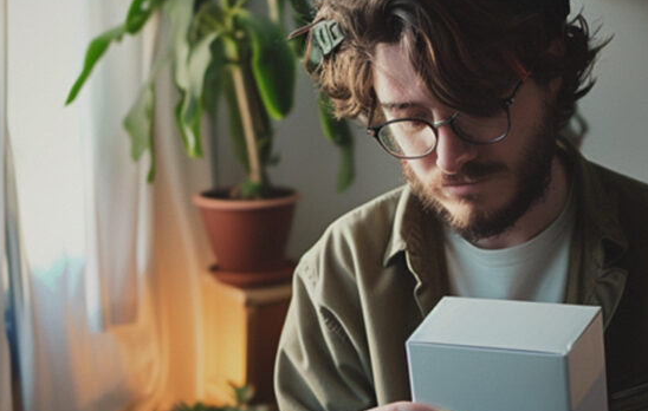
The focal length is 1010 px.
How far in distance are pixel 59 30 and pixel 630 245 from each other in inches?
49.8

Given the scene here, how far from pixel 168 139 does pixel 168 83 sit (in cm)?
13

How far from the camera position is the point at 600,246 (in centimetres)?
126

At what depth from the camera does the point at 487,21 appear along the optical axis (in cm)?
115

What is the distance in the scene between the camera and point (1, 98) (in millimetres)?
1795

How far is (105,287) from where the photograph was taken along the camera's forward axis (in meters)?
2.15

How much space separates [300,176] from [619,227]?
159cm

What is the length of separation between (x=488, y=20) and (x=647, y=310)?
16.5 inches

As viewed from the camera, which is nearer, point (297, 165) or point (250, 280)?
point (250, 280)

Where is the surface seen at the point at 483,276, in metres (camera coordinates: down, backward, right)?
(0.09, -1.29, 0.20)

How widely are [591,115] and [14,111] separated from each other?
1.39 m

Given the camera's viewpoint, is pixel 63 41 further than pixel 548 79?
Yes

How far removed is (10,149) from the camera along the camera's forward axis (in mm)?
1877

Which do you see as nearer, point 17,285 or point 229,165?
point 17,285

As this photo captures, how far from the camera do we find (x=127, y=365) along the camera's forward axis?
2.30 metres

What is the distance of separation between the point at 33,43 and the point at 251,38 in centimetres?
44

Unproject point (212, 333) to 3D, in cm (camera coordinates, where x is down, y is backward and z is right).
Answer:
(31, -246, -27)

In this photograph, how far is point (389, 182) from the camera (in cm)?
274

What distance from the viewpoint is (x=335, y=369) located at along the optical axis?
1.32 m

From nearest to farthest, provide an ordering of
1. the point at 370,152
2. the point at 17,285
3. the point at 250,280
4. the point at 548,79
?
the point at 548,79 → the point at 17,285 → the point at 250,280 → the point at 370,152

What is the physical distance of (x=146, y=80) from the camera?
2.27 metres

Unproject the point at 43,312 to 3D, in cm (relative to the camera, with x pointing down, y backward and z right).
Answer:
(22, -206, -57)

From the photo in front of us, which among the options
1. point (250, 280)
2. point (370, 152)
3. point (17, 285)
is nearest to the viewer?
point (17, 285)
